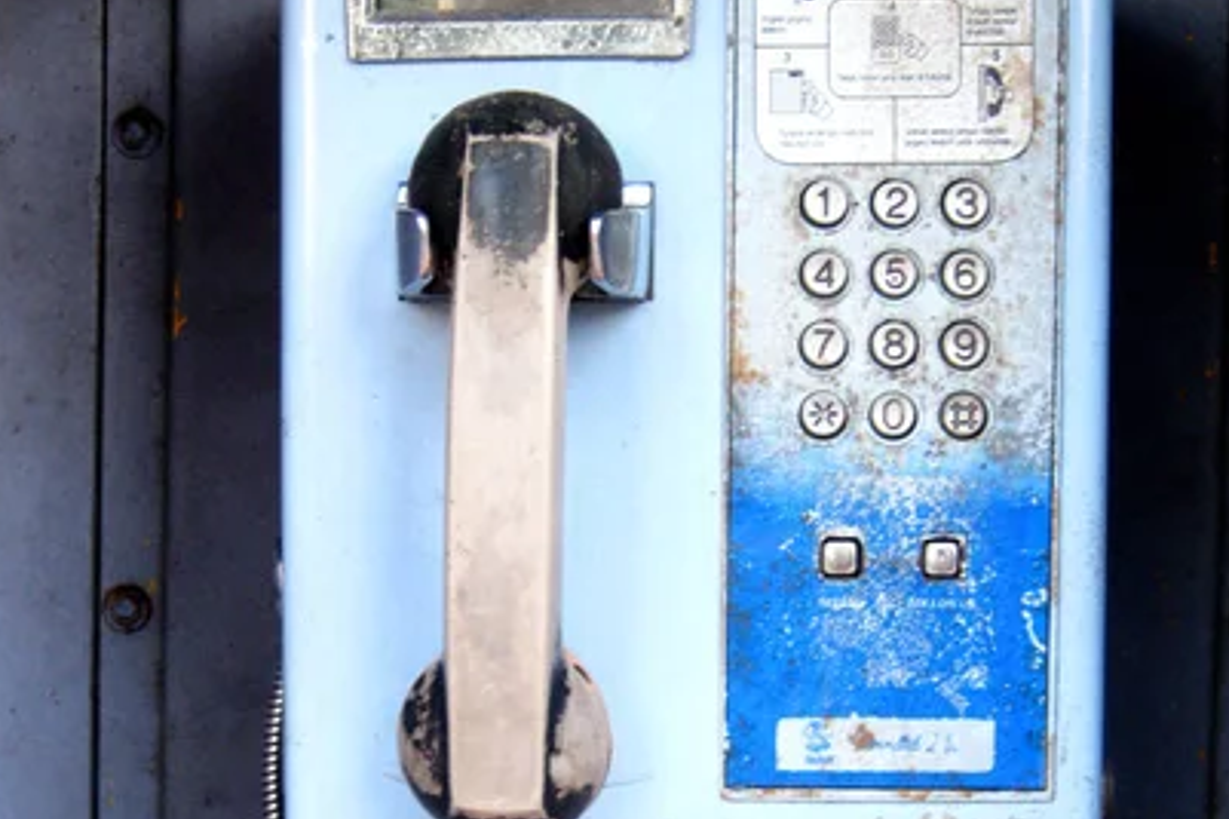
The real-world distance between the telephone handset at (x=510, y=467) and the blue and white payphone at (x=700, y=661) is approximately 8.7cm.
Of the surface at (x=102, y=127) and the telephone handset at (x=510, y=467), the shallower in depth is the telephone handset at (x=510, y=467).
Of the surface at (x=102, y=762) and the instruction label at (x=893, y=44), the one with the larger depth is the surface at (x=102, y=762).
